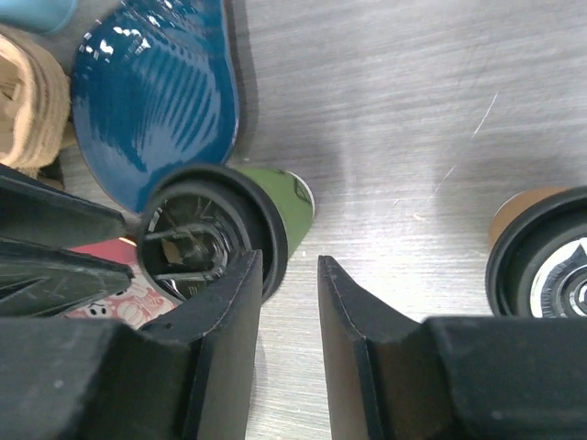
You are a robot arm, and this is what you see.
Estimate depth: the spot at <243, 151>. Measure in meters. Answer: about 0.298m
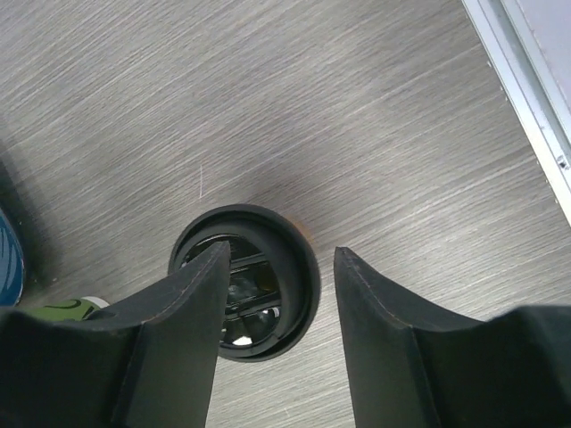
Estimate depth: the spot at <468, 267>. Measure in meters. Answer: about 0.262m
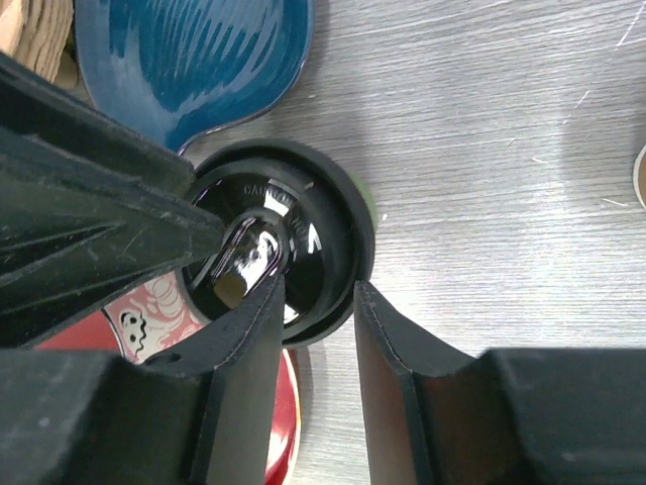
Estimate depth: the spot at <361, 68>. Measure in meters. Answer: about 0.244m
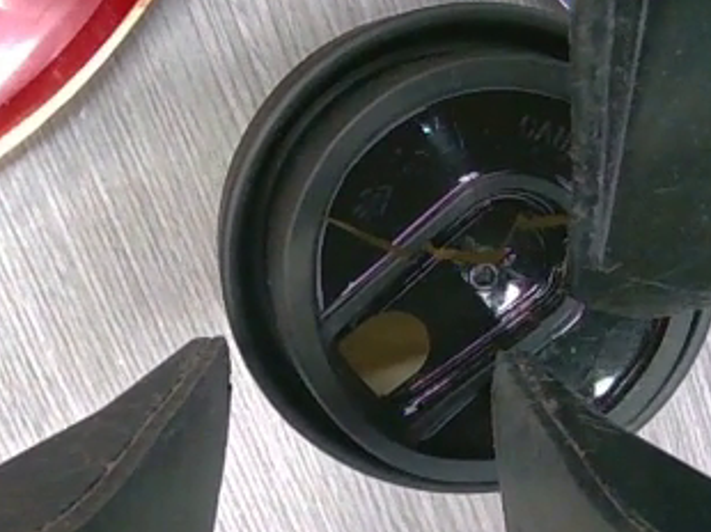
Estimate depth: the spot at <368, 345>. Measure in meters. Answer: about 0.151m
